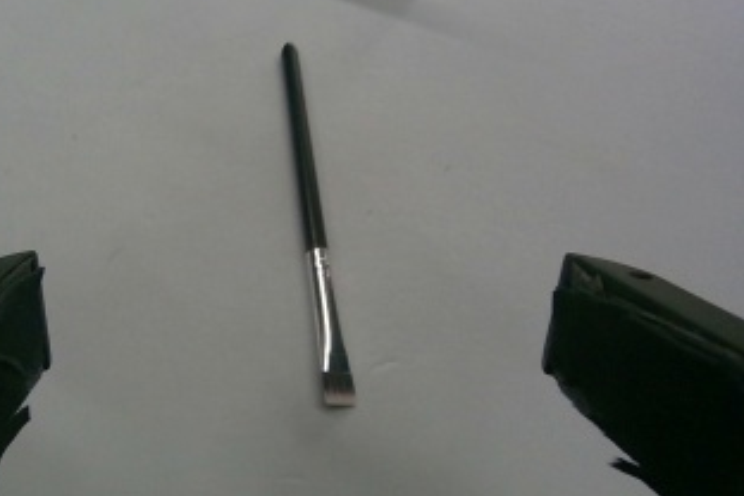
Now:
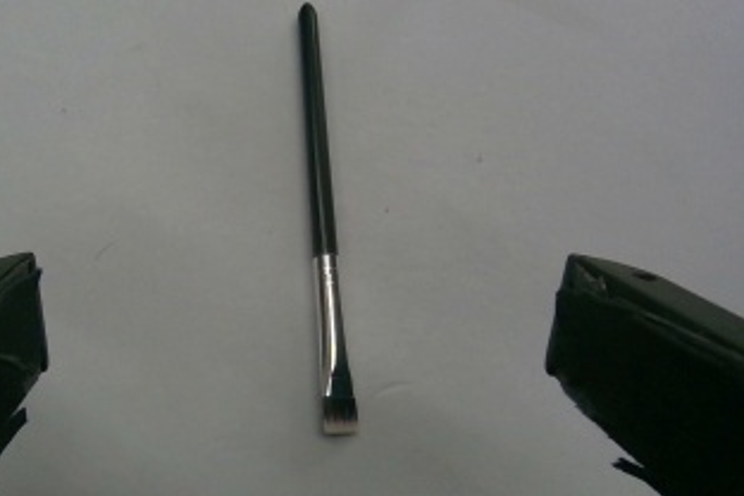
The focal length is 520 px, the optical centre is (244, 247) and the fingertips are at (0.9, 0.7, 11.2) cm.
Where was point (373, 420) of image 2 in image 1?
[369, 393]
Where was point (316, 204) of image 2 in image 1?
[305, 207]
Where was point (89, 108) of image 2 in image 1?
[96, 134]
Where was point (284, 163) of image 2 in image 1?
[275, 174]
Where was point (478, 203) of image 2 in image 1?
[450, 205]
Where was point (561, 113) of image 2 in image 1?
[519, 130]
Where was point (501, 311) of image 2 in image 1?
[481, 296]
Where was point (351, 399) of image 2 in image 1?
[348, 375]
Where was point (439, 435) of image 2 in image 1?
[432, 405]
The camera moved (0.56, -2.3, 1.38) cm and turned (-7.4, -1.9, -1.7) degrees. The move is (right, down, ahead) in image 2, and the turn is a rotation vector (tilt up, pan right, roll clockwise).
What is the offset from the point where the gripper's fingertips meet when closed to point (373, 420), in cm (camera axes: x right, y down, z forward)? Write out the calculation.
Same point in image 1: (369, 393)
Lens distortion: small
With the camera's turn undone = (369, 393) rotated by (7.4, 1.9, 1.7) degrees = (380, 327)
Parallax in y = 327 − 420 = -93 px
Pixels from centre = 327 − 247 = 80 px
Depth = (focal length × move down − pixels from centre × move ahead) / parallax = (520 × (-2.3) − 80 × 1.38) / (-93) = (-1196 − 110.4) / (-93) = -1306.4 / (-93) = 14.0 cm
Right of the camera = (x − centre x) × depth / focal length = (373 − 244) × 14.0 / 520 = 3.5 cm
Down from the camera = (y − centre y) × depth / focal length = (420 − 247) × 14.0 / 520 = 4.7 cm
From the fingertips = (right, down, depth) − fingertips = (3.5, 4.7, 14.0) − (0.9, 0.7, 11.2) = (2.6, 4.0, 2.8) cm
Between the fingers? no
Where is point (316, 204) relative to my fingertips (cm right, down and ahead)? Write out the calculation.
Same point in image 1: (305, 207)
Lens distortion: small
With the camera's turn undone = (305, 207) rotated by (7.4, 1.9, 1.7) degrees = (326, 140)
Parallax in y = 140 − 204 = -64 px
Pixels from centre = 140 − 247 = -107 px
Depth = (focal length × move down − pixels from centre × move ahead) / parallax = (520 × (-2.3) − (-107) × 1.38) / (-64) = (-1196 − (-147.66)) / (-64) = -1048.34 / (-64) = 16.4 cm
Right of the camera = (x − centre x) × depth / focal length = (316 − 244) × 16.4 / 520 = 2.3 cm
Down from the camera = (y − centre y) × depth / focal length = (204 − 247) × 16.4 / 520 = -1.4 cm
From the fingertips = (right, down, depth) − fingertips = (2.3, -1.4, 16.4) − (0.9, 0.7, 11.2) = (1.4, -2.1, 5.2) cm
Between the fingers? no
